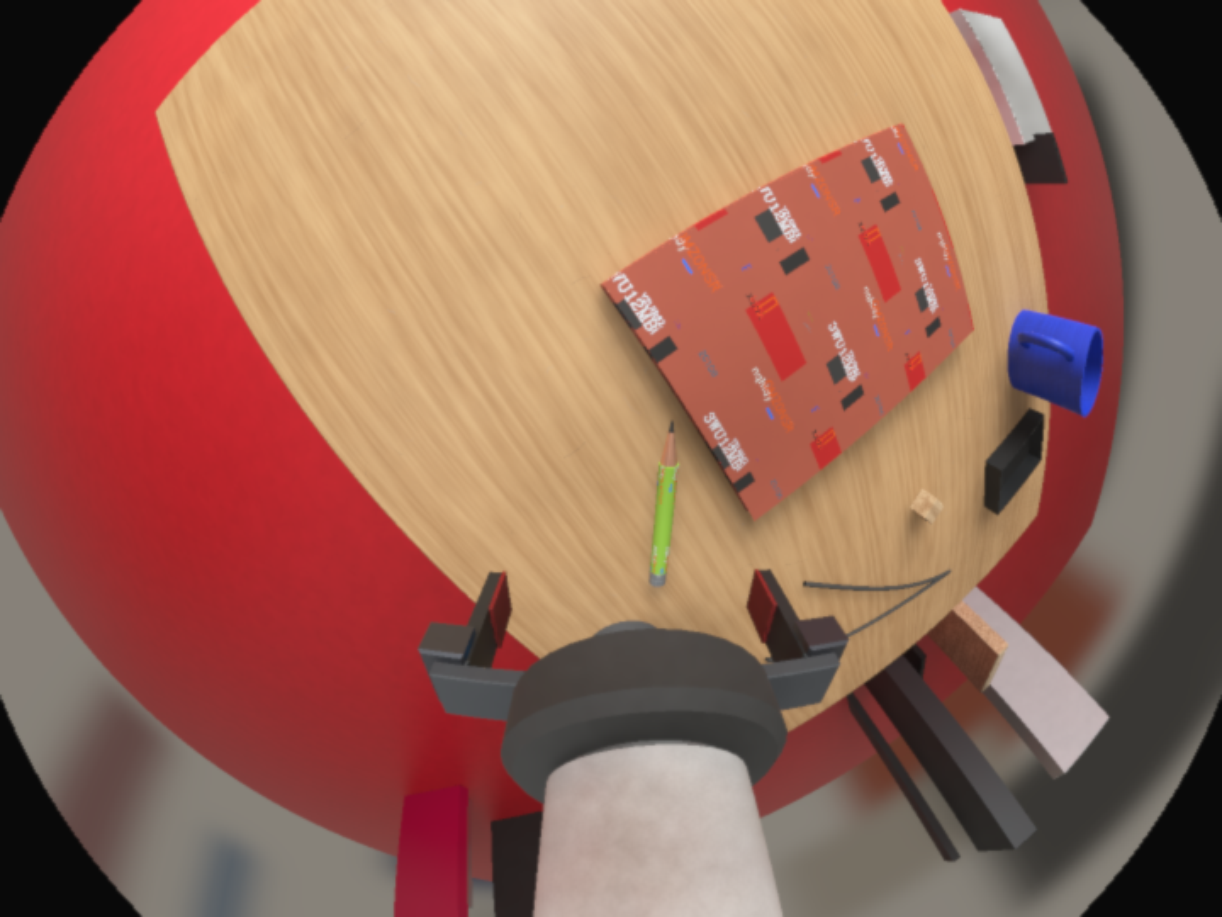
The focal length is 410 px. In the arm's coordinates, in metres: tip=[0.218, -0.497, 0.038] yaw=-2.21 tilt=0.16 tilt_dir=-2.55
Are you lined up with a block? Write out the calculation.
Block: at (927, 506)
Going straight down, the gripper lands at: (603, 502)
Gap right in the image ≈ 0.265 m
Gap up in the image ≈ -0.028 m
Image right, in the arm's axes = (cos(yaw), sin(yaw)) = (cos(-2.21), sin(-2.21)) = (-0.597, -0.803)
Image up, in the arm's axes = (-sin(yaw), cos(yaw)) = (0.803, -0.597)
Move = gap right × image right + gap up × image up = 0.265 × (-0.597, -0.803) + (-0.028) × (0.803, -0.597) = (-0.181, -0.196) m
New position = tip + move = (0.218, -0.497) + (-0.181, -0.196) = (0.037, -0.693) m
Distance to move = √((-0.181)² + (-0.196)²) = 0.267 m
Lined up (within 0.02 m)? 0.267 ≥ 0.02, so no
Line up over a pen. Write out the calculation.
Pen: at (664, 511)
Going straight down, the gripper lands at: (603, 502)
Gap right in the image ≈ 0.033 m
Gap up in the image ≈ -0.004 m
Image right, in the arm's axes = (cos(yaw), sin(yaw)) = (cos(-2.21), sin(-2.21)) = (-0.597, -0.803)
Image up, in the arm's axes = (-sin(yaw), cos(yaw)) = (0.803, -0.597)
Move = gap right × image right + gap up × image up = 0.033 × (-0.597, -0.803) + (-0.004) × (0.803, -0.597) = (-0.023, -0.024) m
New position = tip + move = (0.218, -0.497) + (-0.023, -0.024) = (0.195, -0.521) m
Distance to move = √((-0.023)² + (-0.024)²) = 0.033 m
Lined up before the move (within 0.02 m)? 0.033 ≥ 0.02, so no
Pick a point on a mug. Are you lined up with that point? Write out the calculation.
Mug: at (1049, 367)
Going straight down, the gripper lands at: (603, 502)
Gap right in the image ≈ 0.378 m
Gap up in the image ≈ 0.107 m
Image right, in the arm's axes = (cos(yaw), sin(yaw)) = (cos(-2.21), sin(-2.21)) = (-0.597, -0.803)
Image up, in the arm's axes = (-sin(yaw), cos(yaw)) = (0.803, -0.597)
Move = gap right × image right + gap up × image up = 0.378 × (-0.597, -0.803) + 0.107 × (0.803, -0.597) = (-0.140, -0.367) m
New position = tip + move = (0.218, -0.497) + (-0.140, -0.367) = (0.078, -0.864) m
Distance to move = √((-0.140)² + (-0.367)²) = 0.393 m
Lined up (within 0.02 m)? 0.393 ≥ 0.02, so no
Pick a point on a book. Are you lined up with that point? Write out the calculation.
Book: at (801, 311)
Going straight down, the gripper lands at: (603, 502)
Gap right in the image ≈ 0.104 m
Gap up in the image ≈ 0.108 m
Image right, in the arm's axes = (cos(yaw), sin(yaw)) = (cos(-2.21), sin(-2.21)) = (-0.597, -0.803)
Image up, in the arm's axes = (-sin(yaw), cos(yaw)) = (0.803, -0.597)
Move = gap right × image right + gap up × image up = 0.104 × (-0.597, -0.803) + 0.108 × (0.803, -0.597) = (0.025, -0.148) m
New position = tip + move = (0.218, -0.497) + (0.025, -0.148) = (0.243, -0.645) m
Distance to move = √(0.025² + (-0.148)²) = 0.150 m
Lined up (within 0.02 m)? 0.150 ≥ 0.02, so no
